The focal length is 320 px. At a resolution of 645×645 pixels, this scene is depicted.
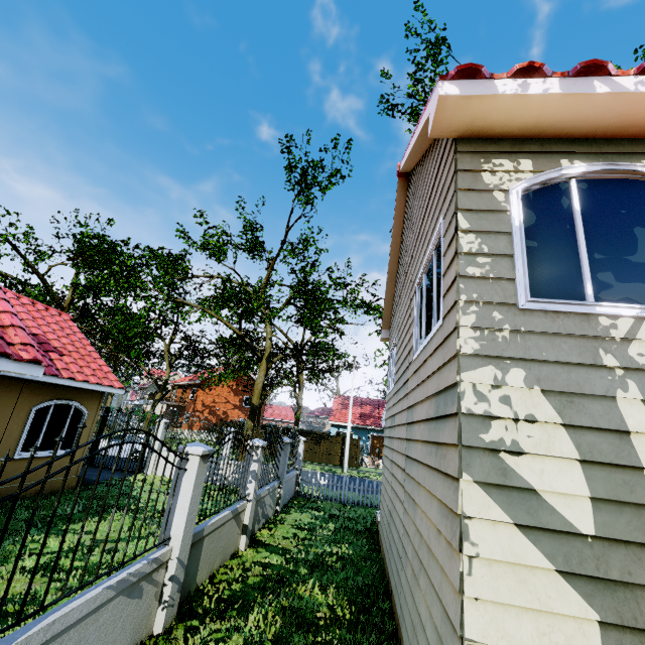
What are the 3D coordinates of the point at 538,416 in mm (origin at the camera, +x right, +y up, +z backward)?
(1729, -754, -2580)

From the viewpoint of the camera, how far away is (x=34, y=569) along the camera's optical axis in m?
2.65

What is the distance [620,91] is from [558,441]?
3.20 m

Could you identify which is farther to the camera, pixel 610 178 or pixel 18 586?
pixel 18 586

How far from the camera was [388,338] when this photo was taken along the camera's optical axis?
11.1m

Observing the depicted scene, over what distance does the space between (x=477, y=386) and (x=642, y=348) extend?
4.56ft

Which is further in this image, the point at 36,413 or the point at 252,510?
the point at 36,413

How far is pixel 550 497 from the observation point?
241 centimetres

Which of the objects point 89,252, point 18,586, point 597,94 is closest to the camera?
point 597,94

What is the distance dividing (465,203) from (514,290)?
103 centimetres

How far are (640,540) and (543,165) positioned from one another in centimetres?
333

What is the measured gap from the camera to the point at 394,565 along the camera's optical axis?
5625 mm

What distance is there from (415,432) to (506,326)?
2316mm

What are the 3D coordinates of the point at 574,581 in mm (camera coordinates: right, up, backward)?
(1751, -1793, -2236)

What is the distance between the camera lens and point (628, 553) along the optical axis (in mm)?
2252

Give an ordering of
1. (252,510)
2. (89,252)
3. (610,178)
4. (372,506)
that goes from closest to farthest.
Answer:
1. (610,178)
2. (252,510)
3. (372,506)
4. (89,252)

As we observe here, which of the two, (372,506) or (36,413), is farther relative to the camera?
(372,506)

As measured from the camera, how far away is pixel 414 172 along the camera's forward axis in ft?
23.7

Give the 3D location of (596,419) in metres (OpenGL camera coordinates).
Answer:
(2.15, -0.76, -2.53)

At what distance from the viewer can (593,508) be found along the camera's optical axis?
2.36 metres

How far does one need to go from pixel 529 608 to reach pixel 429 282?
3548 millimetres

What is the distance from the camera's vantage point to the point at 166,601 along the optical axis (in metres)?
4.39

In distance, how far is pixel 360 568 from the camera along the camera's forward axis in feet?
23.6
